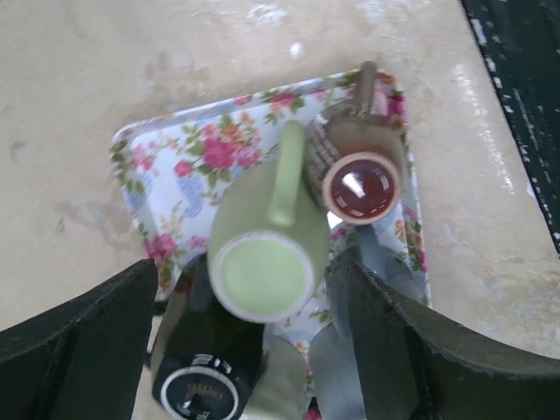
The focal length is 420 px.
<question>To blur out the part of the floral tray @ (183, 151) for privacy, which half of the image should I blur, right or left?</question>
<answer>Left.</answer>
<question>Pulling a blind down over this picture from the top, which disappears first: the black mug @ (208, 345) or the green mug @ (268, 243)?</question>
<answer>The green mug.</answer>
